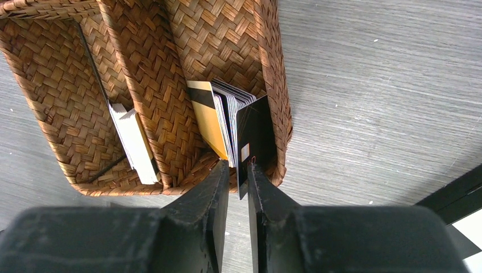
Aligning the TCP with the wicker basket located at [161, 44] requires a shift to the left.
